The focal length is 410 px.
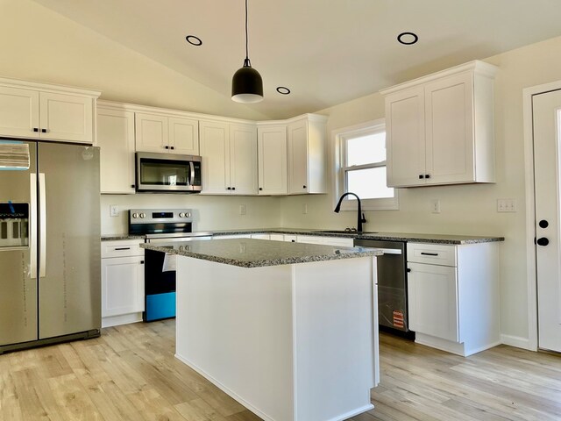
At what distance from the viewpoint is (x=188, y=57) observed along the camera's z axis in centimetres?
437

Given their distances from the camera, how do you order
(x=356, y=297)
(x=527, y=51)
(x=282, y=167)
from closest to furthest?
(x=356, y=297)
(x=527, y=51)
(x=282, y=167)

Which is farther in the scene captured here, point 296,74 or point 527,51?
point 296,74

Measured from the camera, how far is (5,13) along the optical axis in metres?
3.82

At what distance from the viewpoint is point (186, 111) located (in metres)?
4.61

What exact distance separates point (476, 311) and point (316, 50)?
254 cm

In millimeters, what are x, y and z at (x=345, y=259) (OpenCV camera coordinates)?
(336, 250, 2113)

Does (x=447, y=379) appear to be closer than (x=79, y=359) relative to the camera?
Yes

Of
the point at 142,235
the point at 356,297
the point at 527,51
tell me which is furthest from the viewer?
the point at 142,235

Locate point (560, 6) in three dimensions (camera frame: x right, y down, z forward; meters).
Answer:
(1.78, -1.30, 2.62)

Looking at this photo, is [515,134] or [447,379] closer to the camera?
[447,379]

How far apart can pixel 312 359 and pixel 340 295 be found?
0.35 metres

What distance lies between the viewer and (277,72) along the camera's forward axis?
13.9 ft

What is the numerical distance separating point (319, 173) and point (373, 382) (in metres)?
2.86

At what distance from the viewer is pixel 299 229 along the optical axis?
506 cm

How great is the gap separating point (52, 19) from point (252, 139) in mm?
2363

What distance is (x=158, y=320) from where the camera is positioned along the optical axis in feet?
13.5

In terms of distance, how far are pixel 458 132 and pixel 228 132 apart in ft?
8.59

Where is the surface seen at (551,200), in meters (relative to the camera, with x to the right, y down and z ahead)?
(1.93, -0.07, 2.93)

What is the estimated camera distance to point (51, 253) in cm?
338

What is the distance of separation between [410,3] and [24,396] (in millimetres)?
3489

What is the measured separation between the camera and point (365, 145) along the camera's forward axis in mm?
4461

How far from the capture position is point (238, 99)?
7.93 ft
